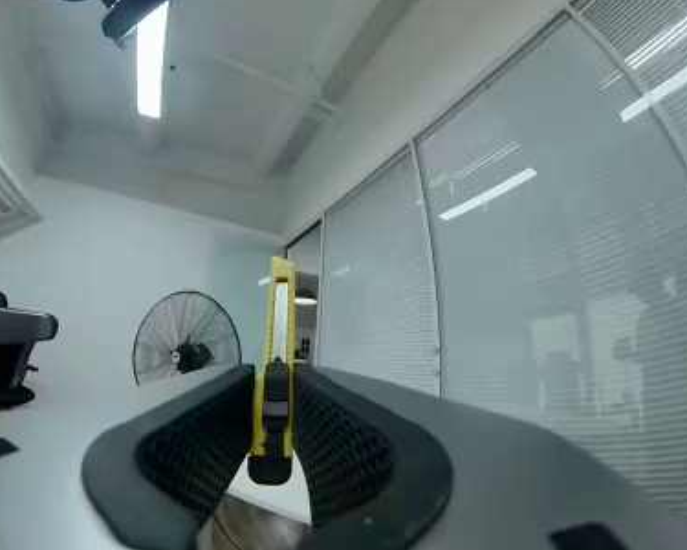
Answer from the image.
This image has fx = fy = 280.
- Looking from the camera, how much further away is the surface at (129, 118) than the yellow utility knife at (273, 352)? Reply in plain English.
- Looks like 2.05 meters.
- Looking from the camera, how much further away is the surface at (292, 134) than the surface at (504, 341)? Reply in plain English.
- Looks like 1.71 meters.
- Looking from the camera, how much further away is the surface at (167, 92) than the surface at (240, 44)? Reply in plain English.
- Looks like 0.27 meters.
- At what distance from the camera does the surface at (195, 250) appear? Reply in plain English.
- Somewhere near 2.65 meters.
